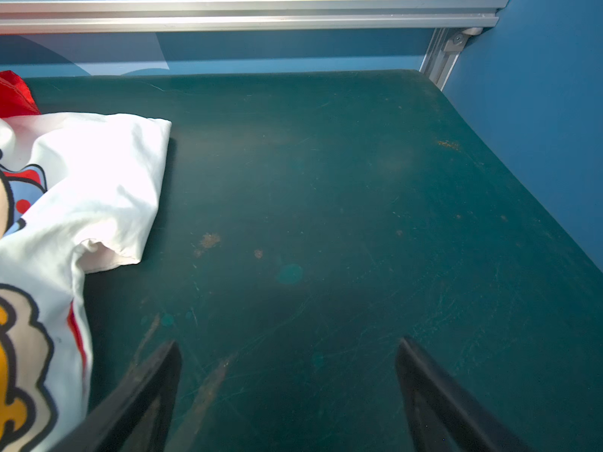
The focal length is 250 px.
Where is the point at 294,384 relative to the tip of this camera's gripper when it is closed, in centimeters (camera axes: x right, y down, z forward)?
(0.4, 4.0, 5.4)

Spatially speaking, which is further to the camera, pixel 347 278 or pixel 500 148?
pixel 500 148

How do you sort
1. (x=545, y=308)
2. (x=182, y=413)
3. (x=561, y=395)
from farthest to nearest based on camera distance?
(x=545, y=308) → (x=561, y=395) → (x=182, y=413)

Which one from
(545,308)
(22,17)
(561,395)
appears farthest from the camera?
(22,17)

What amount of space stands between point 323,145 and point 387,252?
0.131m

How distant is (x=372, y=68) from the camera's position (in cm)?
38.2

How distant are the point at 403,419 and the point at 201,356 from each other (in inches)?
4.53

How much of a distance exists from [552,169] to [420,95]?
0.173 m

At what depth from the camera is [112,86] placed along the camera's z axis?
12.37 inches

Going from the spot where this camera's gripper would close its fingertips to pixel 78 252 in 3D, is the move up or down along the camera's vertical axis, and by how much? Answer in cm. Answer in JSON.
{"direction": "up", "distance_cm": 2.9}

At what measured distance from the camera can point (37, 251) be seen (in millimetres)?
126

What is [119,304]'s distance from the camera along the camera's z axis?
0.533ft

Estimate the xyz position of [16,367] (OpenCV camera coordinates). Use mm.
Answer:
(-122, 57, 102)

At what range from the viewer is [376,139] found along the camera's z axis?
11.56 inches

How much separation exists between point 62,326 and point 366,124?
319 mm

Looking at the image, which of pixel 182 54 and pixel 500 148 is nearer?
pixel 500 148

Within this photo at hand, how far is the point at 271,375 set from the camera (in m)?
0.152

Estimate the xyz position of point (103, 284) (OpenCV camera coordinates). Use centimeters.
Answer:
(-13.9, 3.8, 16.8)

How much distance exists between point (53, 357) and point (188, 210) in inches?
4.78

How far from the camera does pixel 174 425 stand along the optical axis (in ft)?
0.439

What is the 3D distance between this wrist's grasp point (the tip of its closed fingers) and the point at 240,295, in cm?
8.5

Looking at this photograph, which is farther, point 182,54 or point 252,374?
point 182,54

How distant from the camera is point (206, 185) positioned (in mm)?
229

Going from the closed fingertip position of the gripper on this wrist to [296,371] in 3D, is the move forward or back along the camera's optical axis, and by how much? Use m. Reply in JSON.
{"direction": "forward", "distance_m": 0.058}

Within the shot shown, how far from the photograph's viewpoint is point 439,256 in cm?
21.0

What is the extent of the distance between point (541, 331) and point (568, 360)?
17 mm

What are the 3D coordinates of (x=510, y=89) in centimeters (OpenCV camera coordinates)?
(23.3, -14.4, 29.5)
